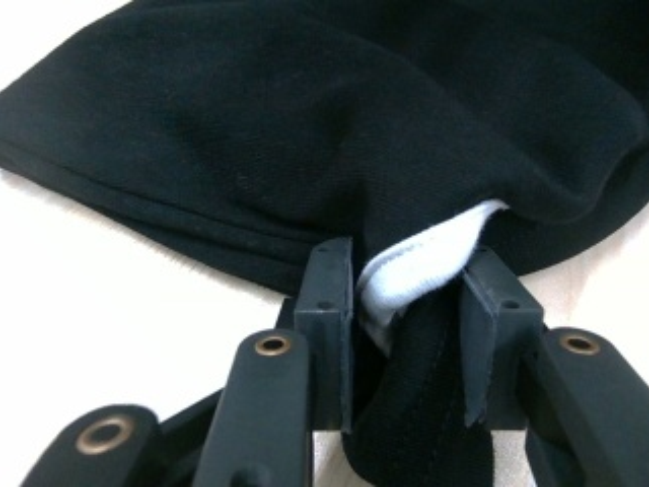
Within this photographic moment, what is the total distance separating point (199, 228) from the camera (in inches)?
4.77

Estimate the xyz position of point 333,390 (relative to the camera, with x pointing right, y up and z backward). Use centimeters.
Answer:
(0.2, -2.6, -7.9)

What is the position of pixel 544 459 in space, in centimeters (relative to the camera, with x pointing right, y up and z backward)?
(3.3, -3.2, -6.3)

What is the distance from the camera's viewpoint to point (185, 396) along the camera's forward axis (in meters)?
0.11

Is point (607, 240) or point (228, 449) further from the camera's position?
point (607, 240)

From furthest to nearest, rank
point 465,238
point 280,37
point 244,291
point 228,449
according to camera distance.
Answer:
1. point 280,37
2. point 244,291
3. point 465,238
4. point 228,449

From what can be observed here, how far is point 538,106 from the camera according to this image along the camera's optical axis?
13.9 cm

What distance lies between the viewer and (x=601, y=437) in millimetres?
49

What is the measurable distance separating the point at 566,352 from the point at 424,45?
13.6 cm

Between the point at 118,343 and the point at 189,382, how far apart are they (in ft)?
0.09

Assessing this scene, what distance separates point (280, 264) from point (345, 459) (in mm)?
49

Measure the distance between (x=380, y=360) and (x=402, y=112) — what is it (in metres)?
0.07

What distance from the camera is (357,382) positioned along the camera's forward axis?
9.3 centimetres

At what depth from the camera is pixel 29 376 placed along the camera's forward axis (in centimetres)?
12.0

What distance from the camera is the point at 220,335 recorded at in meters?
0.12

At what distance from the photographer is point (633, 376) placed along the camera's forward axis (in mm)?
59

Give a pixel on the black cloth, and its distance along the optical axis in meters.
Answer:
[339,130], 0.123 meters

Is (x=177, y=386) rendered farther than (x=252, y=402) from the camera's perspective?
Yes
